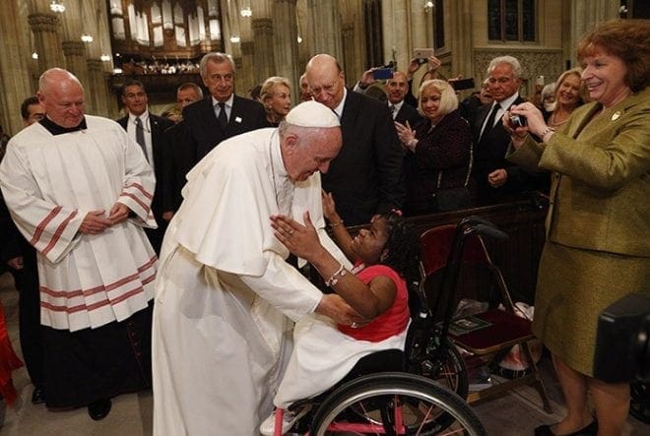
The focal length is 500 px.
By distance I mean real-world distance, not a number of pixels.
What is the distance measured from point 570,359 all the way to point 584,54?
127cm

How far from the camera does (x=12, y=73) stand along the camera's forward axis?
10.6 metres

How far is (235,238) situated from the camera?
1.76 meters

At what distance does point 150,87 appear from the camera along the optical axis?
26625 mm

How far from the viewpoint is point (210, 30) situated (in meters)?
31.0

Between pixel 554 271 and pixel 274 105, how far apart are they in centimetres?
278

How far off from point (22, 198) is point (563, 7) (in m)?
16.6

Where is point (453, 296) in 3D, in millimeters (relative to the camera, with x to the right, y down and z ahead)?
(541, 332, 2086)

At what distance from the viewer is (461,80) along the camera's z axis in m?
4.96

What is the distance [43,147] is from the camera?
2.77 meters

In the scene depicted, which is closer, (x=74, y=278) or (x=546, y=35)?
(x=74, y=278)

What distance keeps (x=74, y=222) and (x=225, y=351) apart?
130cm

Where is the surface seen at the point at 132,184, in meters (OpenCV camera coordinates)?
(-1.16, -0.20, 2.99)

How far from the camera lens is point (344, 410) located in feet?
6.51

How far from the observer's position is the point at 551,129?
6.91 ft

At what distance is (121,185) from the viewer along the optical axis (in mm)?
3004

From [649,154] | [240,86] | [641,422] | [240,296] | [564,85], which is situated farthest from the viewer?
[240,86]

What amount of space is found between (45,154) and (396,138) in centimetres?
209

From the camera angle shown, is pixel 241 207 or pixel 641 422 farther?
pixel 641 422

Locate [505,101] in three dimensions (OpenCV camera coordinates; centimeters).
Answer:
(125, -81, 343)

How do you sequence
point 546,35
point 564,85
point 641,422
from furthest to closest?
point 546,35, point 564,85, point 641,422

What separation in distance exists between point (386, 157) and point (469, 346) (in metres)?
1.36

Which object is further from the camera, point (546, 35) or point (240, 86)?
point (240, 86)
